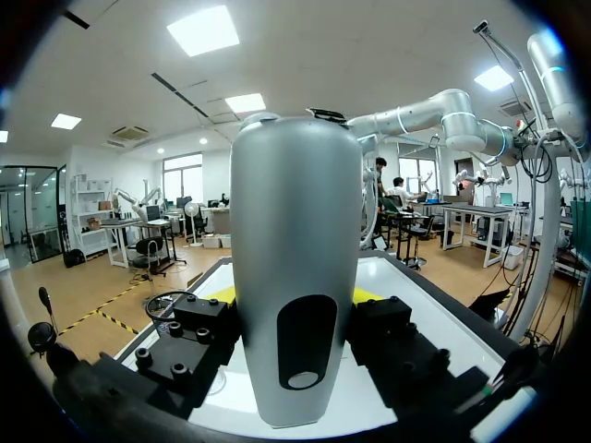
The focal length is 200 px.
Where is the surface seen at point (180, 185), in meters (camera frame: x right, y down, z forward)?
(-3.536, -0.944, 5.235)

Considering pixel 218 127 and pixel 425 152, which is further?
pixel 425 152

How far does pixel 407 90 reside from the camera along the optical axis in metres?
2.301

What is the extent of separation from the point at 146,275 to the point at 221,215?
2.142 metres

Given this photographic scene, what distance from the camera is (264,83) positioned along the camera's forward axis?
7.657 ft

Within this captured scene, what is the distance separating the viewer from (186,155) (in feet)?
16.937

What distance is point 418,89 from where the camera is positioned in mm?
2182

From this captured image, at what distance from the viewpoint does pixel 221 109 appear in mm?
2981

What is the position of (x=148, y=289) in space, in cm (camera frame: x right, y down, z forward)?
(-181.7, 91.3, 177.9)

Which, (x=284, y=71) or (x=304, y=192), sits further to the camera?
(x=284, y=71)

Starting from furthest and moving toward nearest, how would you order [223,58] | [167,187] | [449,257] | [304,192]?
[167,187]
[449,257]
[223,58]
[304,192]

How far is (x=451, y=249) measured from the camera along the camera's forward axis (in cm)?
256.0

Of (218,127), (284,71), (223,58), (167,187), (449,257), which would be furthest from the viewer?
(167,187)

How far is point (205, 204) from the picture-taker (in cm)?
531.7

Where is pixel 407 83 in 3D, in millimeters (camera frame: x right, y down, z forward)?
(1706, -2009, 2089)

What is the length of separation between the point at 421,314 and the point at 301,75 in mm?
2838

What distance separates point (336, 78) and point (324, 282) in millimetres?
3008

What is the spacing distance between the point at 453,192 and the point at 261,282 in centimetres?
665.3

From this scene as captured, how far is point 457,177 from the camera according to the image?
7.795ft

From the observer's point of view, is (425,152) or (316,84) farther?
(425,152)

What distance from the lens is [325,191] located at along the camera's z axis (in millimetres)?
70

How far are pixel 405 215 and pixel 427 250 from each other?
51.07 inches

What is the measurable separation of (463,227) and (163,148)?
7035 mm
